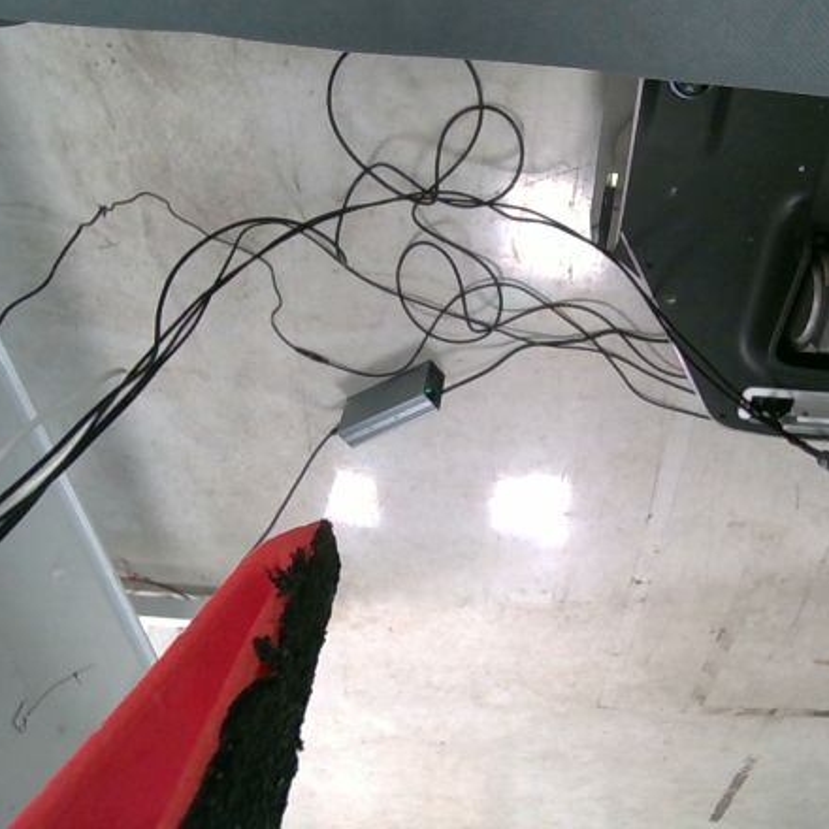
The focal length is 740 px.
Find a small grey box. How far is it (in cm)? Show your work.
Position in the image: (406, 396)
Edges: (338, 427), (444, 379)
Apparent size = √((444 − 338)² + (427 − 379)²) = 116 px
Physical size ≈ 21.9 cm
Distance from the camera = focal length × physical size ÷ apparent size = 740 × 21.9 ÷ 116 = 139.7 cm
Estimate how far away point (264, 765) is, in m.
0.07
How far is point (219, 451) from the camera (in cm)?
157.3
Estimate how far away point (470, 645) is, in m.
2.06
